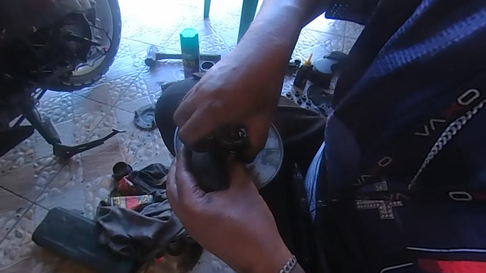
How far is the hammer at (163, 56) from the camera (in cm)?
111.0
